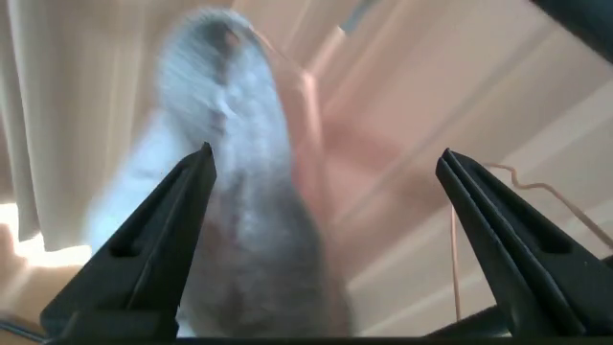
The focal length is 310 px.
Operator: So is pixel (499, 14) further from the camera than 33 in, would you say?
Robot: no
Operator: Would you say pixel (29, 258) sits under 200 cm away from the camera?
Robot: yes
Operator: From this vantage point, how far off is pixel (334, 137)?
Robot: 57.8 cm
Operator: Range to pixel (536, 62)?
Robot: 41.9 cm
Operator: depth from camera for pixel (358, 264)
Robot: 84.8 cm
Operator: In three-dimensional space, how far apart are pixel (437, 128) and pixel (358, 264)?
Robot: 46.5 cm
